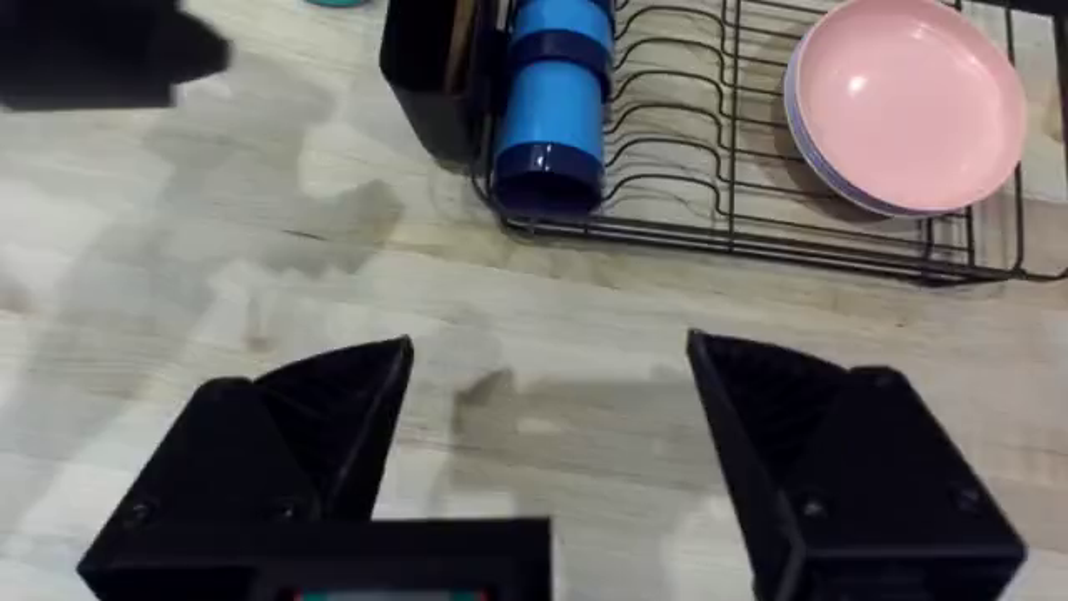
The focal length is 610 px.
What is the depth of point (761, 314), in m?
0.467
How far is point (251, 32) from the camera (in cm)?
48.5
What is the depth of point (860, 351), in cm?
46.6
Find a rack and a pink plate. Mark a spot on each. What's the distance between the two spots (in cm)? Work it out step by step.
Rack: pixel (713, 191), depth ~ 48.5 cm
Pink plate: pixel (910, 90), depth ~ 47.6 cm
Offset across the image ~ 17.0 cm
Depth offset = 48.5 - 47.6 = 0.9 cm
Total distance = sqrt(offset across the image**2 + depth offset**2) = sqrt(17.0**2 + 0.9**2) = 17.0 cm
